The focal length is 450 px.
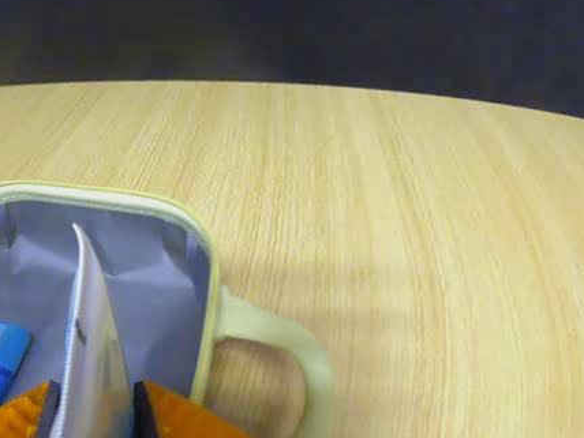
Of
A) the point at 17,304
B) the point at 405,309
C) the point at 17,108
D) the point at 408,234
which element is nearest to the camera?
the point at 17,304

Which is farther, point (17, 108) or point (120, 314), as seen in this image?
point (17, 108)

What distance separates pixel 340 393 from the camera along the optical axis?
0.269m

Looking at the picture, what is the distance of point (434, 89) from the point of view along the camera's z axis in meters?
0.534

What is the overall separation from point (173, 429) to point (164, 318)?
0.172m

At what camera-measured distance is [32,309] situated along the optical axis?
0.263 m

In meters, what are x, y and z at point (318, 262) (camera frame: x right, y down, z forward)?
(0.022, 0.038, 0.348)

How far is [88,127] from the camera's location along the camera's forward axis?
1.501 feet

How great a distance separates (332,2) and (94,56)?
31.0 centimetres

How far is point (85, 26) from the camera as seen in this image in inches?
17.45

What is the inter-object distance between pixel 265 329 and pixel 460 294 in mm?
181

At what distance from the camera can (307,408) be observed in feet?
0.828

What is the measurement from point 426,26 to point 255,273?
373 mm

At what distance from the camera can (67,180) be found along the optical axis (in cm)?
38.9

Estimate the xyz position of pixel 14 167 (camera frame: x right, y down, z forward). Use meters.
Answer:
(-0.292, -0.064, 0.395)

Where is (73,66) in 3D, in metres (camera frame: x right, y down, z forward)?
(-0.273, -0.233, 0.491)

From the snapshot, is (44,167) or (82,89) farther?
(82,89)

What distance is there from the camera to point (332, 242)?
36.6 centimetres

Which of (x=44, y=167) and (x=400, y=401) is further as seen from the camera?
(x=44, y=167)

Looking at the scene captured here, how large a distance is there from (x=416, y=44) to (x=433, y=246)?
0.895 feet

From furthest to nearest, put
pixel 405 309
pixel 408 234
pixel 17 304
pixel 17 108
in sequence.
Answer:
pixel 17 108, pixel 408 234, pixel 405 309, pixel 17 304

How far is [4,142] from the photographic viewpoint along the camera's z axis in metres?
0.424

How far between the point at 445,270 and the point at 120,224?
26.6 centimetres
